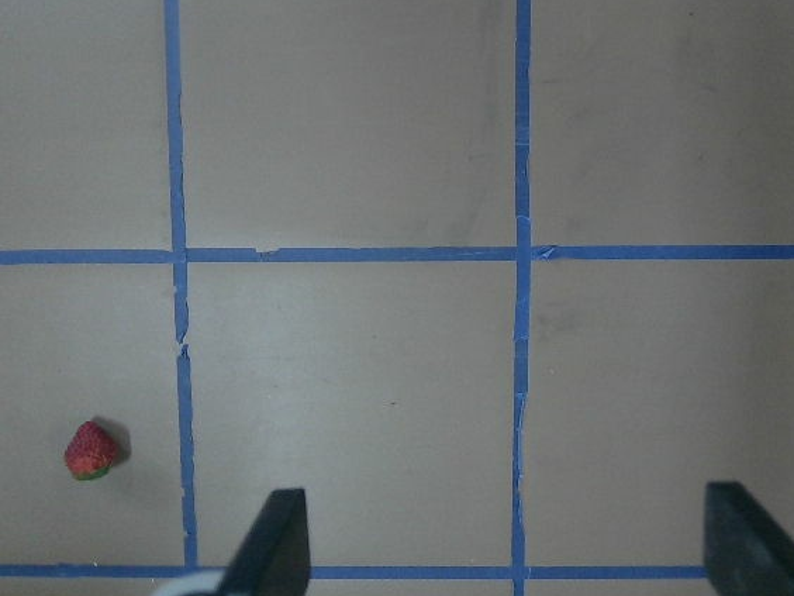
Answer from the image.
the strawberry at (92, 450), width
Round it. 3 centimetres
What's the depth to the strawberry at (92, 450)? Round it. 45 centimetres
